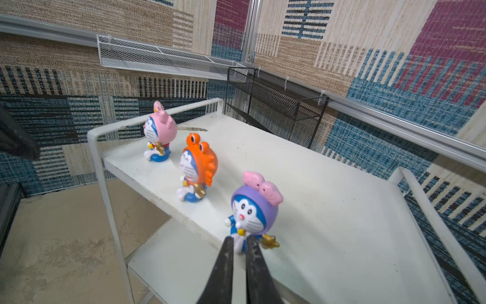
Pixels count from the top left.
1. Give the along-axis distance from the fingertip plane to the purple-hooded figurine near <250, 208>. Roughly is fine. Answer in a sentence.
Counting only the direction the gripper points, the purple-hooded figurine near <250, 208> is ahead of the jaw tips by 1 centimeter.
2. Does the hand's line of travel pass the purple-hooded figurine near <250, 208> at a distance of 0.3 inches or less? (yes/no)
No
